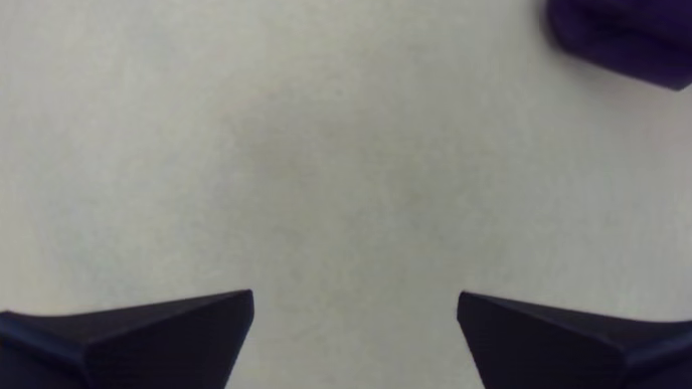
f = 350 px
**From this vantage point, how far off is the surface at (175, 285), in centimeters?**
20 cm

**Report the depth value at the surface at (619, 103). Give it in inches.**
11 in

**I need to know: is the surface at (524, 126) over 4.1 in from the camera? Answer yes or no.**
Yes

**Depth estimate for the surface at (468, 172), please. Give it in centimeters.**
23 cm

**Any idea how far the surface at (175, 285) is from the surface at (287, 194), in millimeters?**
96 mm

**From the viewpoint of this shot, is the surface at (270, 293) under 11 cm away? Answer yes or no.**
No

